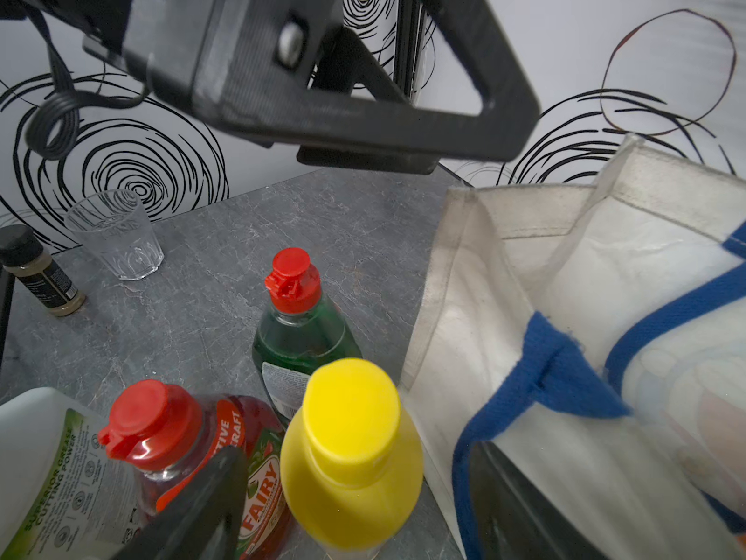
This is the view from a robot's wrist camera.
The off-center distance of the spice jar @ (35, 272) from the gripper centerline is thirty-seven centimetres to the left.
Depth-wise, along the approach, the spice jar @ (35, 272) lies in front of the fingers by twenty-five centimetres.
